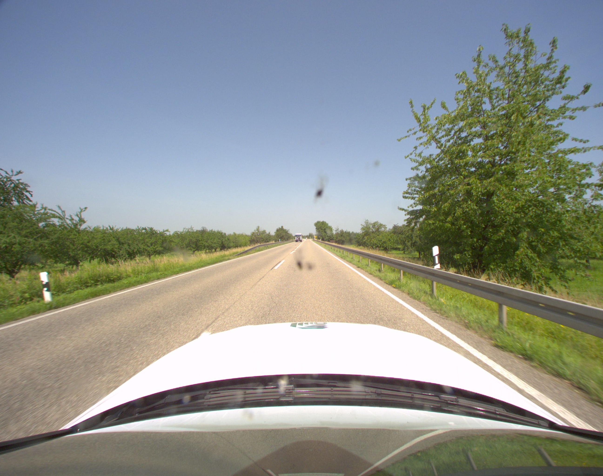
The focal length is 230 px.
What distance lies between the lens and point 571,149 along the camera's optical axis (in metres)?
6.10

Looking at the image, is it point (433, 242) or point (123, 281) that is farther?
point (433, 242)

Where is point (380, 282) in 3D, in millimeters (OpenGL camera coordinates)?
(2480, -1512, -7450)

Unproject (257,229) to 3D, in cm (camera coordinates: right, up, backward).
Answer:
(-1149, 172, -5337)

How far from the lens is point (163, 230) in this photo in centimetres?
3251

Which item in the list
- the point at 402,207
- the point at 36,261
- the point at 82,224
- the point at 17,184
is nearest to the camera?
the point at 402,207

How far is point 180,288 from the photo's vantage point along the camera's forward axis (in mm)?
7176

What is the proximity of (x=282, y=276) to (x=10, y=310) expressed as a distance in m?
6.83

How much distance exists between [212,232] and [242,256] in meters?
44.1

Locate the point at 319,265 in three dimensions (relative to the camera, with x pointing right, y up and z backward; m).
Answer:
(0.76, -1.56, -12.55)

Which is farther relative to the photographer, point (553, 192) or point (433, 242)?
point (433, 242)

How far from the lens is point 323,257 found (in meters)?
17.2

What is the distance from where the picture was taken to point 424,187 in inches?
406

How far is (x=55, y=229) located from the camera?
17.5 metres

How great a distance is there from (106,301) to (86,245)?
24509mm

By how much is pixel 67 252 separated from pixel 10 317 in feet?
68.7

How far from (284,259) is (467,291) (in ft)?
41.4

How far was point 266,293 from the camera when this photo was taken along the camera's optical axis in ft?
20.3

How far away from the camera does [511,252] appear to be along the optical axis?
8.00 m

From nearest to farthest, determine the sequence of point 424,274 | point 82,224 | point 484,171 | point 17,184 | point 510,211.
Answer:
point 424,274 → point 510,211 → point 484,171 → point 82,224 → point 17,184

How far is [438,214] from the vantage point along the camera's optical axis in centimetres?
957

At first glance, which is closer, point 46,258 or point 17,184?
point 46,258

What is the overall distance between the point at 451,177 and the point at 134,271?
49.5 ft
